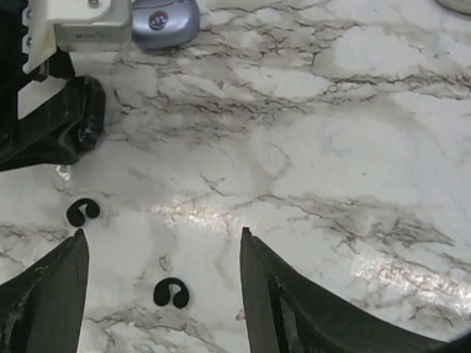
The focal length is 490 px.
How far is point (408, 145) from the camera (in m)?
0.352
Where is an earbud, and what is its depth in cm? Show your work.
Location: (75, 216)
Opposite edges: (68, 220), (96, 203)
Size in the image = √((96 - 68)² + (220 - 203)²) = 33 px
Physical size ≈ 2.6 cm
Distance = focal length · physical size / size in the image = 490 · 2.6 / 33 = 38.6 cm
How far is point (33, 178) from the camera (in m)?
0.417
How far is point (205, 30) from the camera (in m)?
0.415
